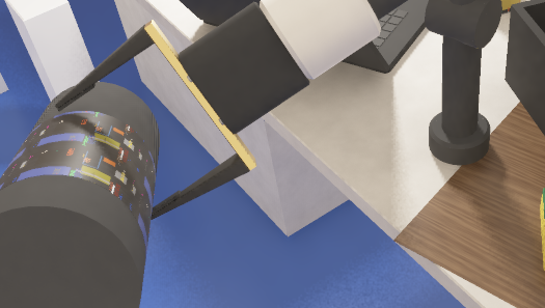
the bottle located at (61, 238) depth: 35.8 centimetres.
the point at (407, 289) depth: 187.3 centimetres.
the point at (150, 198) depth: 46.0 centimetres.
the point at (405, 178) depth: 93.2 centimetres.
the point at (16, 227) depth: 35.4 centimetres.
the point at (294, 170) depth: 191.3 centimetres.
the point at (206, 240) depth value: 208.4 centimetres.
